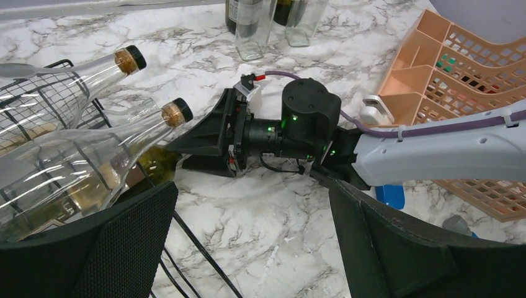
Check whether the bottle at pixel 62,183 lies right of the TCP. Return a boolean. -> false
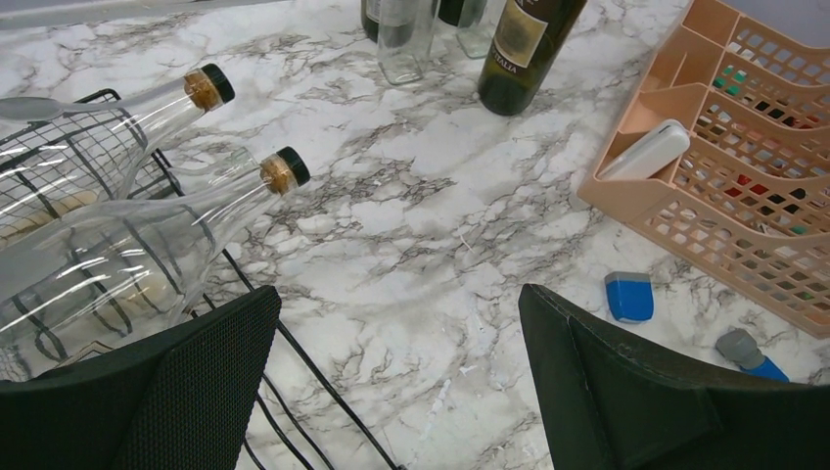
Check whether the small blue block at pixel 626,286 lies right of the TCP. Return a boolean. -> true
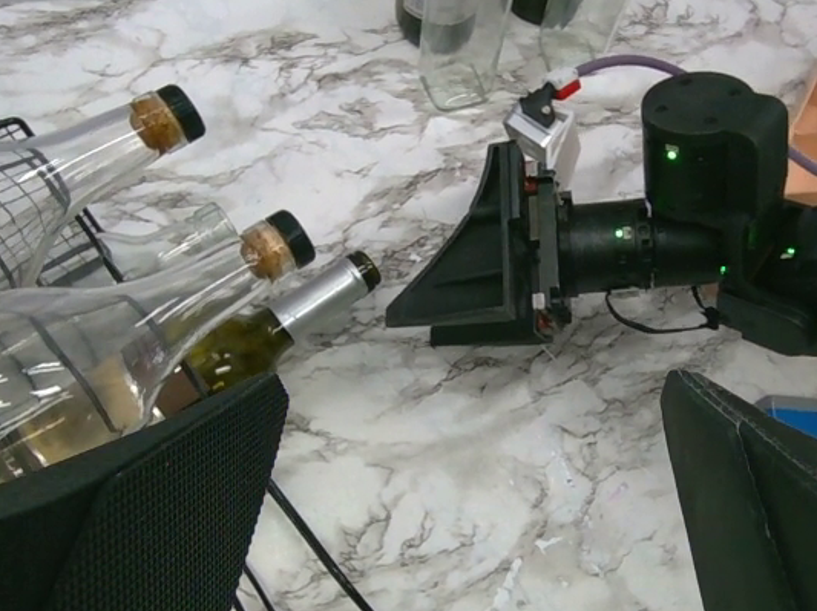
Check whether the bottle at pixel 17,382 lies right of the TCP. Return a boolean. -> false
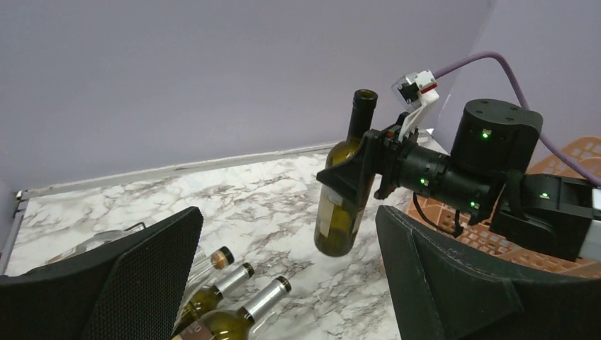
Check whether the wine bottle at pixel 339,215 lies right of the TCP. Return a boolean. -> true
